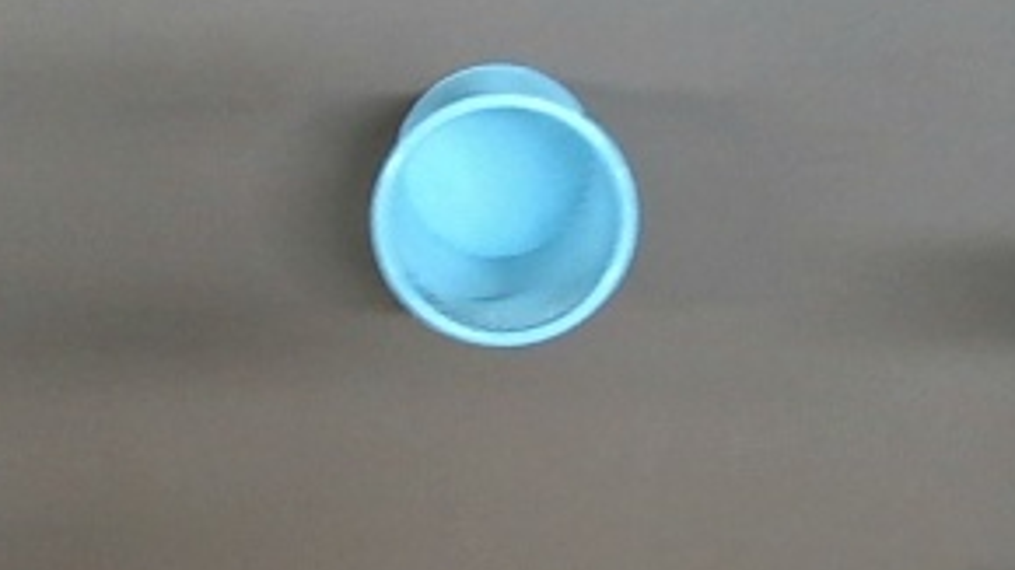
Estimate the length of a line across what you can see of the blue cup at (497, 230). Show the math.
Actual size ≈ 9.4 cm
Edge pixels: (446, 334), (567, 93)
Size in the image = sqrt((567 - 446)^2 + (334 - 93)^2) = 270 px
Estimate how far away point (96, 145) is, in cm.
55.8
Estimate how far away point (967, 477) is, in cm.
58.3
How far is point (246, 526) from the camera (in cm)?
59.8
